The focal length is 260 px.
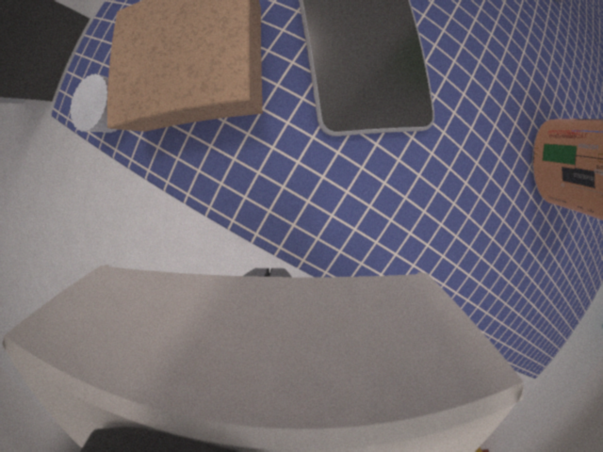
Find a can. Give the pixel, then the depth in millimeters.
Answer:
(569, 166), 103 millimeters

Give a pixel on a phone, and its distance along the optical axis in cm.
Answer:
[366,66], 12.5 cm

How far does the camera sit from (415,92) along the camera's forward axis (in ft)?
0.422

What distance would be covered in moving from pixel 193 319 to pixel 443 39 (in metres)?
0.205

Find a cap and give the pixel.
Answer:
(90, 104)

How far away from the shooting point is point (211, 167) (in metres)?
0.149

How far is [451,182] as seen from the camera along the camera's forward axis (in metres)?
0.151

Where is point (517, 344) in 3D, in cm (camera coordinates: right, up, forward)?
(24.8, -13.5, 19.6)

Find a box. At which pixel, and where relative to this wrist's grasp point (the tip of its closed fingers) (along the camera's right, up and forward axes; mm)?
(184, 63), offset (-40, 102, -35)

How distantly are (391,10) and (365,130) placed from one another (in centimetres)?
8.6

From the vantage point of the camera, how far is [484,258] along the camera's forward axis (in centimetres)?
16.6

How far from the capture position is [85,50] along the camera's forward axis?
0.393 ft

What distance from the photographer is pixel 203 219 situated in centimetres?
80.5

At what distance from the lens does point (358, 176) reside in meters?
0.151

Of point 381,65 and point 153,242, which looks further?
point 153,242

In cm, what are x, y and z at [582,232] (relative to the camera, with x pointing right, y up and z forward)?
(31.5, -0.7, 16.1)

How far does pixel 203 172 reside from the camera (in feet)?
0.493

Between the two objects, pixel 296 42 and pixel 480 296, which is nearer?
pixel 296 42

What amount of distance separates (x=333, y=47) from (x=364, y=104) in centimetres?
4.0

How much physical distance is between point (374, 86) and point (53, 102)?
135.6cm

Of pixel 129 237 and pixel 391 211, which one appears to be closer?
pixel 391 211
